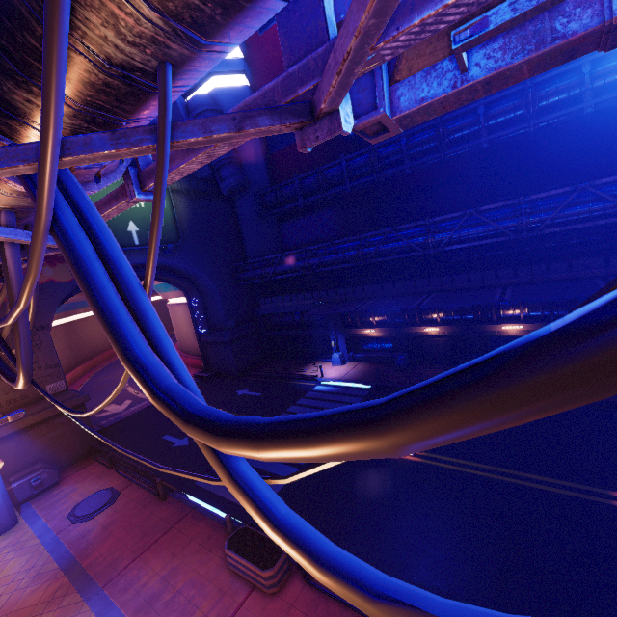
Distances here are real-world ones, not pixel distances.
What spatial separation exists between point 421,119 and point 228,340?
2863 cm

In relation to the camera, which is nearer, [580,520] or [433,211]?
[580,520]

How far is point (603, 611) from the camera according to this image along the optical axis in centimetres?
759

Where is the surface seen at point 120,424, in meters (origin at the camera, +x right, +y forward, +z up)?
(-14.88, 24.48, -9.22)

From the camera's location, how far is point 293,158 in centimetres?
3052

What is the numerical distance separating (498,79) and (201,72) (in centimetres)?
203

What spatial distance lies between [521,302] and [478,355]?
4540 millimetres

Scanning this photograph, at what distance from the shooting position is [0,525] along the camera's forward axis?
14289 mm

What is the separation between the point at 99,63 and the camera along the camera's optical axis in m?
1.75

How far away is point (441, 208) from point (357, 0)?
33090mm

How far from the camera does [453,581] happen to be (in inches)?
350

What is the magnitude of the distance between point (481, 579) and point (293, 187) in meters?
28.6

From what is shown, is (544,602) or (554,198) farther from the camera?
(554,198)

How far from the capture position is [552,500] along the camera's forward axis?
10758mm

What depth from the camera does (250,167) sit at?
31406 millimetres

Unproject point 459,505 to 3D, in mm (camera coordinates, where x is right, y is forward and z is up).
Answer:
(5525, 11297, -7219)

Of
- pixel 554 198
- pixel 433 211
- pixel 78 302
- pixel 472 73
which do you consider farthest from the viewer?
pixel 78 302

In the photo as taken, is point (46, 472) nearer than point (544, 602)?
No

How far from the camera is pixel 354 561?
175 cm

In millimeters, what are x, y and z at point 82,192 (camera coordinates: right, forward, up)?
(-1874, 2557, 963)

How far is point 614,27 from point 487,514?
13.3 m

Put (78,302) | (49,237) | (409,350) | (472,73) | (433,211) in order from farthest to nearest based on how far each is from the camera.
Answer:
(78,302) → (433,211) → (409,350) → (49,237) → (472,73)

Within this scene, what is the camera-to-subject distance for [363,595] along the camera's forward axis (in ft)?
5.29
